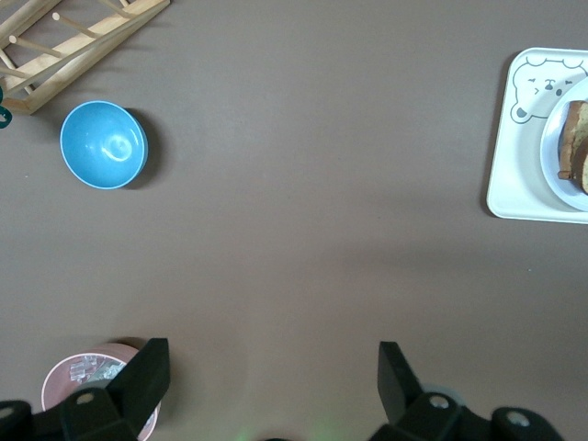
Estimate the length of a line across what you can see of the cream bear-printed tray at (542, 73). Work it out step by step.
Real span ≈ 27.4 cm
Opposite edges: (537, 48), (537, 220)
Span in the image = 220 - 48 = 172 px
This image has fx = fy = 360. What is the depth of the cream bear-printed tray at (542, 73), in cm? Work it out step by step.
Depth = focal length * real span / span in the image = 360 * 27.4 / 172 = 57.3 cm
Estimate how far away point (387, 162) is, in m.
0.594
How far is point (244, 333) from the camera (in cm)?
66.0
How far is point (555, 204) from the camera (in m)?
0.597
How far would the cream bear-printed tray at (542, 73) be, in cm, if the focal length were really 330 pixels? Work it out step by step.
Depth = focal length * real span / span in the image = 330 * 27.4 / 172 = 52.6 cm
